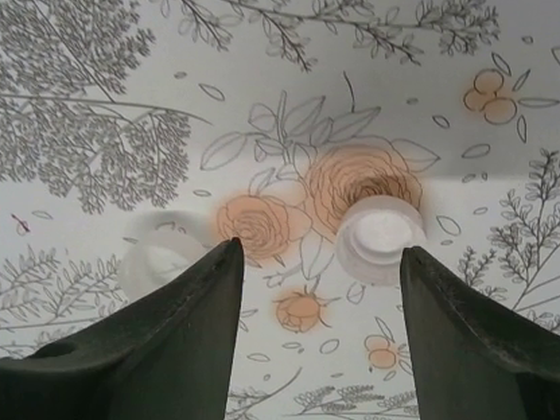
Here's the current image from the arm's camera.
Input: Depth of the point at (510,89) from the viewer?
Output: 0.149 m
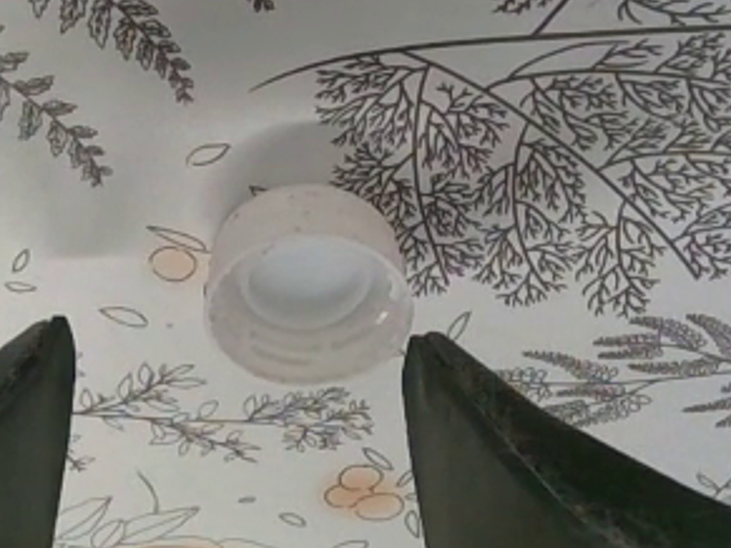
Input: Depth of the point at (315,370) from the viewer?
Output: 0.158 m
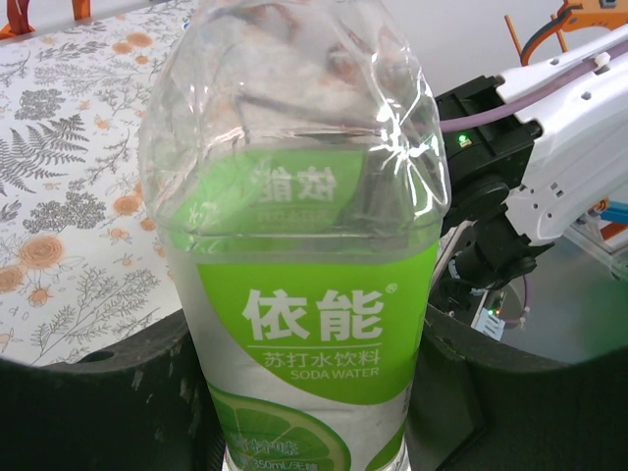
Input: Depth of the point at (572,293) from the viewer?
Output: 0.656 m
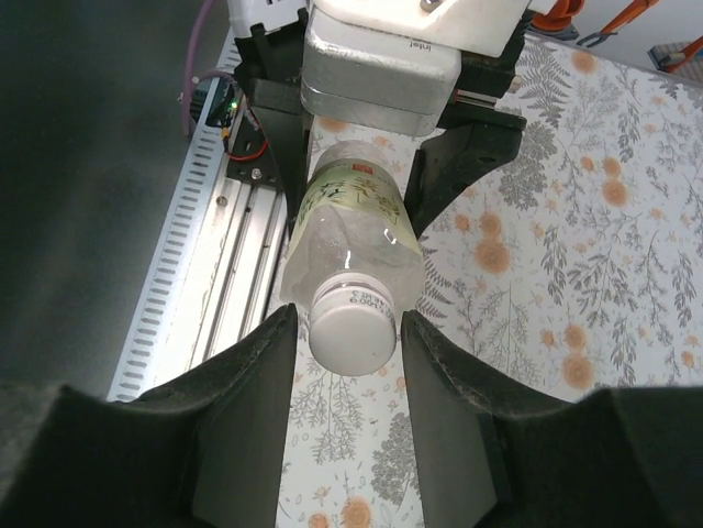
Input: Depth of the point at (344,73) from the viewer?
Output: 0.113 m
